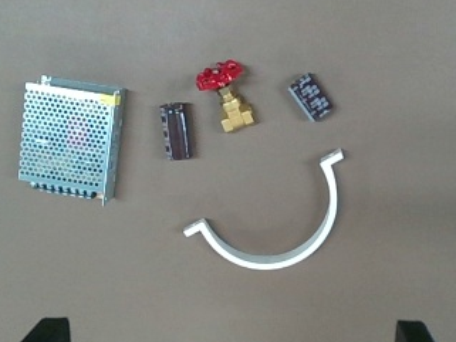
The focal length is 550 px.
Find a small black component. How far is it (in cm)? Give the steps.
Location: (306, 90)
Edge pixels: (297, 78), (323, 117)
Apparent span = √((323 - 297)² + (117 - 78)²) = 47 px
Actual span ≈ 5.1 cm
Depth = focal length × actual span / apparent span = 550 × 5.1 / 47 = 59.7 cm
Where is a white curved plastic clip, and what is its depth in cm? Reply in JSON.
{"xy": [264, 263], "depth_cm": 63.1}
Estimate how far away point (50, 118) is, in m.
0.602
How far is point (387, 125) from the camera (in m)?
0.617
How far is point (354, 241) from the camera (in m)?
0.640
